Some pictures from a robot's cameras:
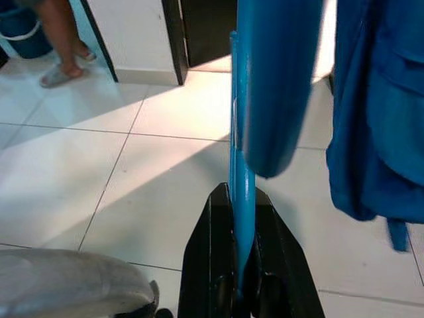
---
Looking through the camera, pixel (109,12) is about 1.01 m away.
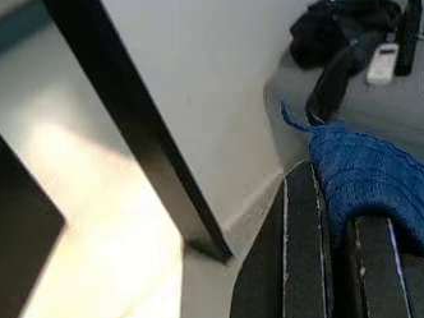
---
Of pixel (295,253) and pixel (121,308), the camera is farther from pixel (121,308).
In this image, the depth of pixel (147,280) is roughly 1.25 m.
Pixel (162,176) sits 1.12 m from the camera.
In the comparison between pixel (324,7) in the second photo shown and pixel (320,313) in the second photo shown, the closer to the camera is pixel (320,313) in the second photo shown.
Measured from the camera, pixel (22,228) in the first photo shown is 0.90 m away.
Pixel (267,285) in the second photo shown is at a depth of 0.07 m.
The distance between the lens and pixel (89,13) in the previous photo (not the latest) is 1.01 m.
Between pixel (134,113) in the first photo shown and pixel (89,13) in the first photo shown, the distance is 0.41 m.
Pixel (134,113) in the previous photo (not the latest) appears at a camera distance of 1.17 m.
